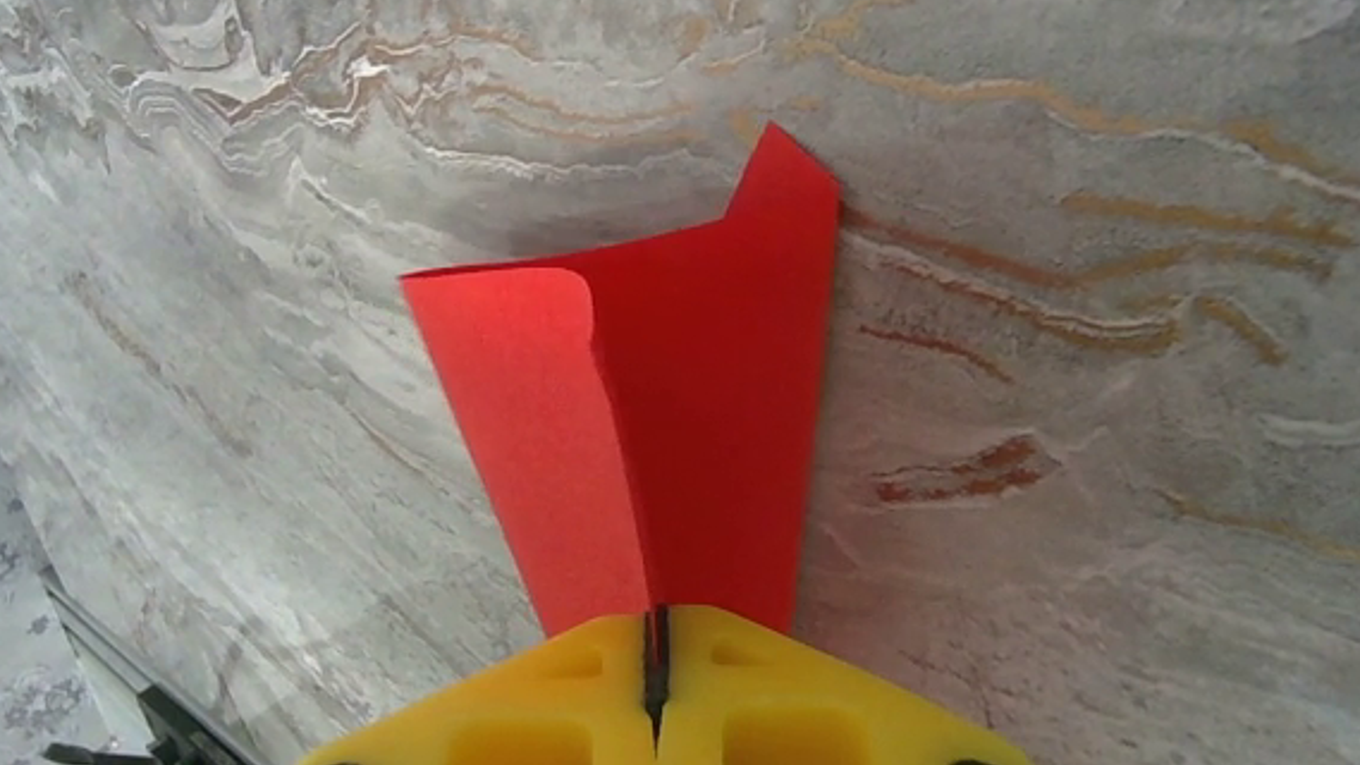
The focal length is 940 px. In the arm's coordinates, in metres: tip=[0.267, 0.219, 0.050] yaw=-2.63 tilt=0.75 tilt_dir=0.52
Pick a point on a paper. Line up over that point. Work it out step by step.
Paper: pixel (691, 378)
Going straight down, the gripper lands at: (862, 483)
Offset right in the picture ≈ -0.013 m
Offset up in the picture ≈ 0.019 m
Picture right, in the arm's axes = (cos(yaw), sin(yaw)) = (cos(-2.63), sin(-2.63)) = (-0.872, -0.490)
Picture up, in the arm's axes = (-sin(yaw), cos(yaw)) = (0.490, -0.872)
Move = offset right × picture right + offset up × picture up = -0.013 × (-0.872, -0.490) + 0.019 × (0.490, -0.872) = (0.021, -0.010) m
Goal = tip + move = (0.267, 0.219) + (0.021, -0.010) = (0.288, 0.209) m
Distance to move = √(0.021² + (-0.010)²) = 0.023 m
Already lined up (within 0.02 m)? 0.023 ≥ 0.02, so no
